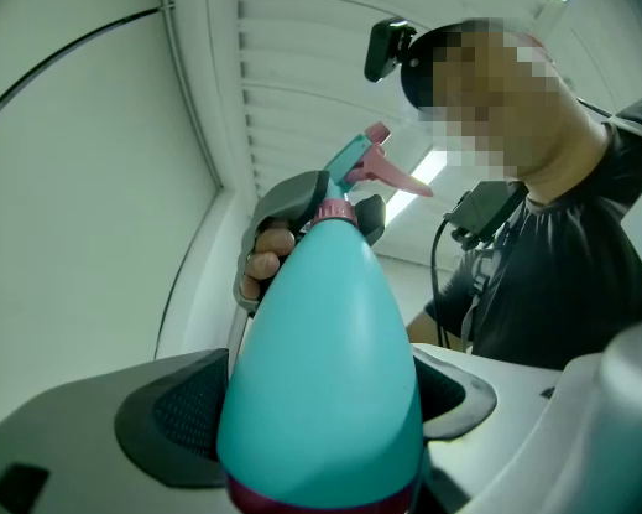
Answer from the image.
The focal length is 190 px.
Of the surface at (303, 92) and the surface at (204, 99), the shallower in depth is the surface at (204, 99).
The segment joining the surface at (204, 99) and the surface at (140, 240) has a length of 4 feet.
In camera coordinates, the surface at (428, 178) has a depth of 5 feet.
